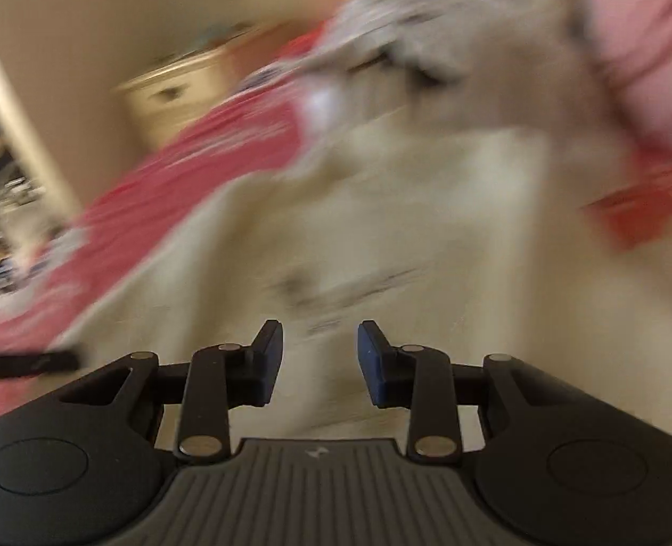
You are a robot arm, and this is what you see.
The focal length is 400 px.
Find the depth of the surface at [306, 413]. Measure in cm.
Around 17.3 cm
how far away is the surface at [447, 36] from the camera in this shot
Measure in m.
Around 0.285 m
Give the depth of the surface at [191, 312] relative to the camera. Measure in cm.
Around 24.8 cm
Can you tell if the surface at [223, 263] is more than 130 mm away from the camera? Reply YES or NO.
YES
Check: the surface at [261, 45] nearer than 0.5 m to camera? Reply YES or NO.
NO
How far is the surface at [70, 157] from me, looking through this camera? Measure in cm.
Around 118.4 cm
